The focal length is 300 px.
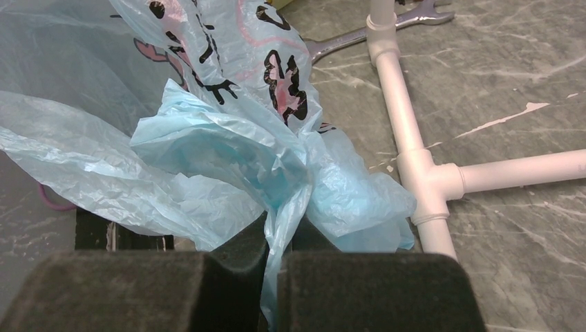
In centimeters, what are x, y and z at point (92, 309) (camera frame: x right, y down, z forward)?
(-2.1, 1.5, 3.0)

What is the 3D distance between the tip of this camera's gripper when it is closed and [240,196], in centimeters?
2.9

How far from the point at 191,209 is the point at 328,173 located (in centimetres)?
7.7

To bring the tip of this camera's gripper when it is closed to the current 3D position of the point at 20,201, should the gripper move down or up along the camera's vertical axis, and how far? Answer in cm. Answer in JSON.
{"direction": "down", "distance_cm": 3.2}

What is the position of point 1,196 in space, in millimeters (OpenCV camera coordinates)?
(-420, 45, 419)

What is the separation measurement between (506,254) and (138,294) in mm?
317

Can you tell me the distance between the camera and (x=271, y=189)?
0.312 ft

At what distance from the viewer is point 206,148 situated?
0.304 feet

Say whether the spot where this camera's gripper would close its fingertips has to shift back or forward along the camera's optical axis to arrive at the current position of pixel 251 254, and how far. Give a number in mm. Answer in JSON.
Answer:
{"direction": "back", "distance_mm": 72}

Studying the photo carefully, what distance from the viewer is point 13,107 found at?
168 millimetres

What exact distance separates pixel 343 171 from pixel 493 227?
0.714 ft

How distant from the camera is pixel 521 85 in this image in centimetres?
32.3

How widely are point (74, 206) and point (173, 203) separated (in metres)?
0.309

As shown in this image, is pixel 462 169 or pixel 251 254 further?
pixel 462 169

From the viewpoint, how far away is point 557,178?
0.264 metres

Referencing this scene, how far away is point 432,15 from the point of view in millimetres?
376

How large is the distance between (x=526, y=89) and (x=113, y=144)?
0.389m

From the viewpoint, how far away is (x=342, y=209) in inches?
5.10

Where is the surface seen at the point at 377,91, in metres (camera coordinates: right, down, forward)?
(0.095, -0.087, 0.358)

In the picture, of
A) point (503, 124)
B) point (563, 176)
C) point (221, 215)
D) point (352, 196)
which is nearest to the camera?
point (352, 196)

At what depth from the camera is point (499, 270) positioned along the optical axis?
0.262 meters

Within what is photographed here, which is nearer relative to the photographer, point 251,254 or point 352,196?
point 251,254

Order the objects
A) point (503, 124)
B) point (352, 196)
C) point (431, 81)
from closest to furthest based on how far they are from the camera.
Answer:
point (352, 196) < point (503, 124) < point (431, 81)

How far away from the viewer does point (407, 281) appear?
0.104ft

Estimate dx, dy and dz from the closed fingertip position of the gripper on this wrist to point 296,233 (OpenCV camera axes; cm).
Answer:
(0.5, 0.3, -5.5)

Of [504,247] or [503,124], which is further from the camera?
[503,124]

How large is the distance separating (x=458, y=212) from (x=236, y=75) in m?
0.252
